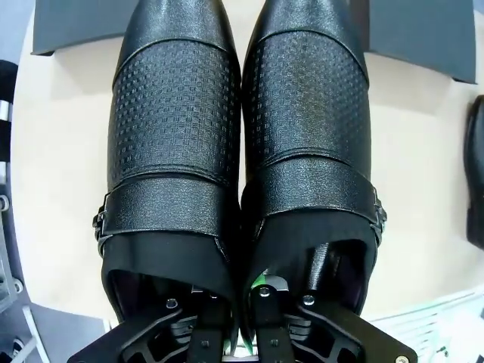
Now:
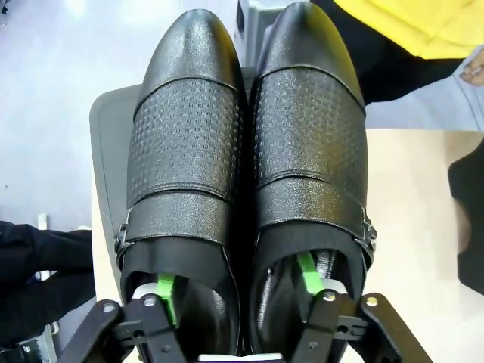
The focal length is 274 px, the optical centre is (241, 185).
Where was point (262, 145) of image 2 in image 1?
moved
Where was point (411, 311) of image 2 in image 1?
hidden
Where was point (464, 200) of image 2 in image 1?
out of view
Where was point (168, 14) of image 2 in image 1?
out of view
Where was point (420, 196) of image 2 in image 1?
out of view
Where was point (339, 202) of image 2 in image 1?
moved
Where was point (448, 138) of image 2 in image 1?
out of view
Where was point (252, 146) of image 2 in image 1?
moved
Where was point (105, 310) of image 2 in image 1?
on the gripper
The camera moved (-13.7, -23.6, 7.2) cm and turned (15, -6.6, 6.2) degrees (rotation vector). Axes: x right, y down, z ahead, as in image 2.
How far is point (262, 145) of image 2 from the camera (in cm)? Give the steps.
Same point in image 1: it moved, so can't triangulate
Estimated depth ≈ 12.1 cm
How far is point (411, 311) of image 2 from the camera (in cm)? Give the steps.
Same point in image 1: hidden, so can't triangulate
Estimated depth ≈ 27.5 cm
